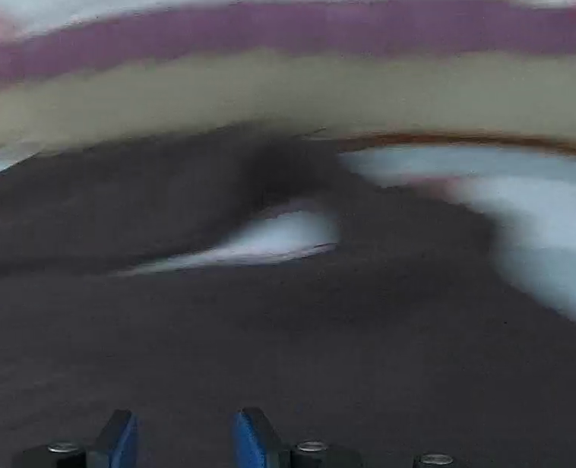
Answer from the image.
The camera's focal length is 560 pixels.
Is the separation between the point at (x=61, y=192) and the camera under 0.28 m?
No.
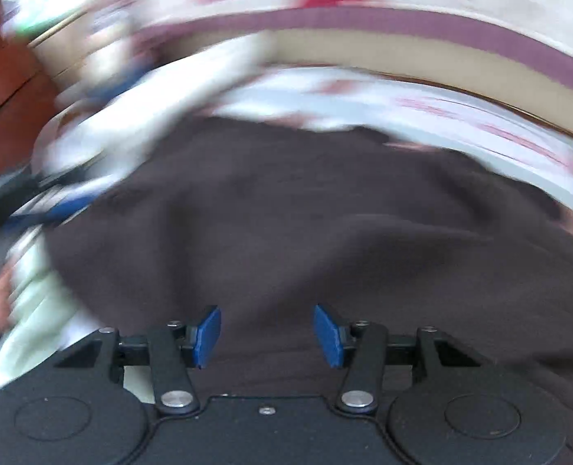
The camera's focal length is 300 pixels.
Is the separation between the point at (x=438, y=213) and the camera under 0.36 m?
Yes.
